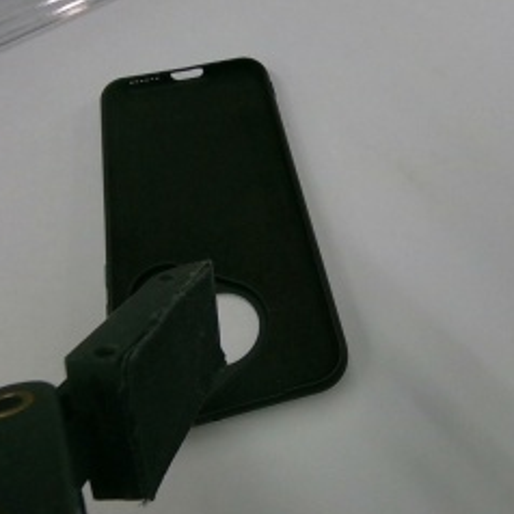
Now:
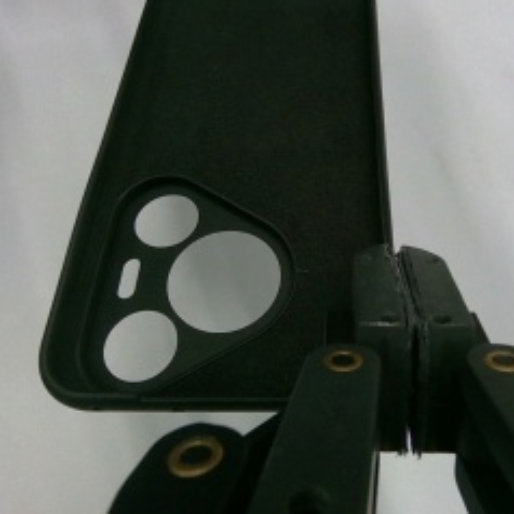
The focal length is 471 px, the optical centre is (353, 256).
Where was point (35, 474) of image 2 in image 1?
out of view
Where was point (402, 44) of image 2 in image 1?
[322, 73]
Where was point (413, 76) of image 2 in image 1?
[344, 99]
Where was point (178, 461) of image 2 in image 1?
on the gripper
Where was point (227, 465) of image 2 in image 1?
on the gripper
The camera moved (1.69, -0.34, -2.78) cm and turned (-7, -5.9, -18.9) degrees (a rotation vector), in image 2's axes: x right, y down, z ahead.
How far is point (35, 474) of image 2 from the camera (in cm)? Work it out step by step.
In image 1: out of view, so can't triangulate
Estimated depth ≈ 17.5 cm
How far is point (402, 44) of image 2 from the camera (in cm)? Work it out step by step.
In image 1: (322, 73)
Lens distortion: small
With the camera's turn undone = (322, 73) rotated by (7, 5.9, 18.9) degrees = (444, 11)
Disparity in x = 444 - 402 = 42 px
Pixels from centre = 444 - 353 = 91 px
Depth = (focal length · move right - pixels from centre · move ahead) / disparity = (471 · 1.69 - 91 · (-2.78)) / 42 = (795.99 - (-252.98)) / 42 = 1048.97 / 42 = 25.0 cm
